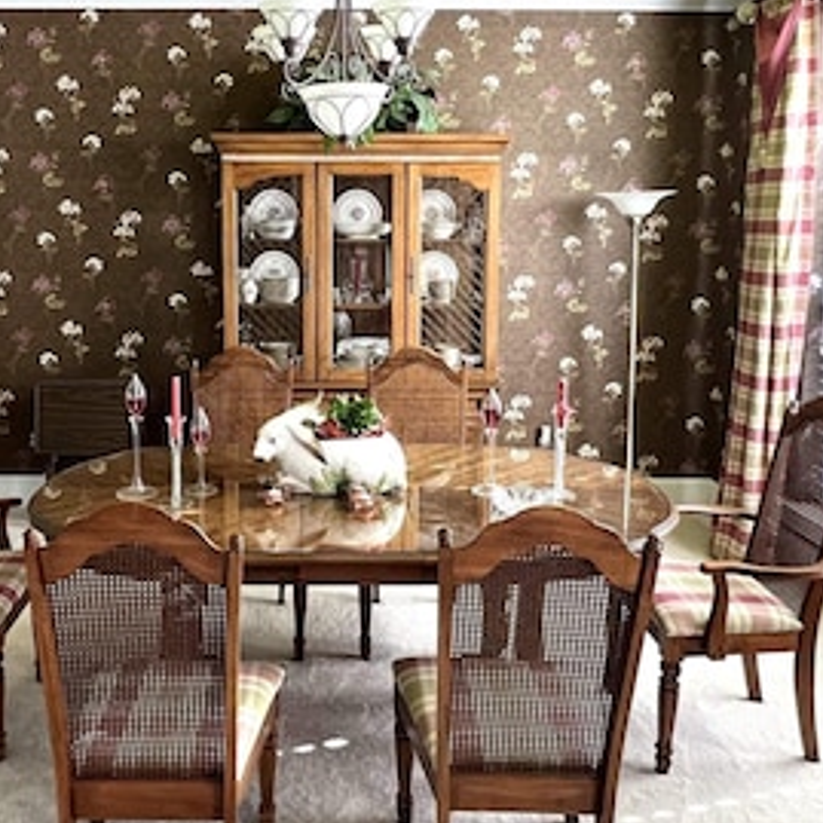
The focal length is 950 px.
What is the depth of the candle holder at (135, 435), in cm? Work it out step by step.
Edges: (140, 374), (132, 498)
True size ≈ 34.6 cm
Size in the image = √((140 − 132)² + (498 − 374)²) = 124 px
Depth = focal length × true size ÷ size in the image = 950 × 34.6 ÷ 124 = 265.1 cm
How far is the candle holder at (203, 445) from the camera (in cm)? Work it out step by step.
Edges: (200, 402), (201, 499)
True size ≈ 27.0 cm
Size in the image = √((201 − 200)² + (499 − 402)²) = 97 px
Depth = focal length × true size ÷ size in the image = 950 × 27.0 ÷ 97 = 264.4 cm
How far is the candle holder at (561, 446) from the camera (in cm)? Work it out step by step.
Edges: (562, 377), (558, 499)
True size ≈ 32.8 cm
Size in the image = √((562 − 558)² + (499 − 377)²) = 122 px
Depth = focal length × true size ÷ size in the image = 950 × 32.8 ÷ 122 = 255.4 cm
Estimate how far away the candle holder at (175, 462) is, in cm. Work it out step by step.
Edges: (178, 411), (177, 512)
True size ≈ 26.5 cm
Size in the image = √((178 − 177)² + (512 − 411)²) = 101 px
Depth = focal length × true size ÷ size in the image = 950 × 26.5 ÷ 101 = 249.3 cm
